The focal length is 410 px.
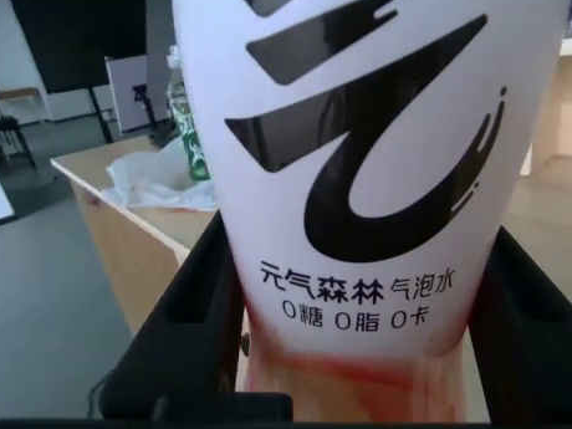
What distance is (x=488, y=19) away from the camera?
0.05 meters

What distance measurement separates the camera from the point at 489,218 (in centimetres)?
7.1

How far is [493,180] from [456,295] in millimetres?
26

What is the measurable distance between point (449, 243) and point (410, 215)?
0.036 feet

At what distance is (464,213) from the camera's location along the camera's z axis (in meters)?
0.07

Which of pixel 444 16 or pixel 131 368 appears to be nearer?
pixel 444 16

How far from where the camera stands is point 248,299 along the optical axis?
9.2 cm

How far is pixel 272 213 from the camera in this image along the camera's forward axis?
70 millimetres

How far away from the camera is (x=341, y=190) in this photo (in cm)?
6.3

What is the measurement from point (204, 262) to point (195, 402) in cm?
3.6

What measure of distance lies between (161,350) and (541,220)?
0.45 m

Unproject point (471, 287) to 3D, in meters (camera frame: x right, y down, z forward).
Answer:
(0.039, 0.016, 0.083)

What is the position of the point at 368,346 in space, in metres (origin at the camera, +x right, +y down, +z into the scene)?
(0.017, 0.027, 0.080)

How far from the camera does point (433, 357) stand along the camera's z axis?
0.09m

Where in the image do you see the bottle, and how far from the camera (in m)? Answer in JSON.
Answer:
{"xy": [368, 180], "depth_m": 0.062}

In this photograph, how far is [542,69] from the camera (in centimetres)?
5.8
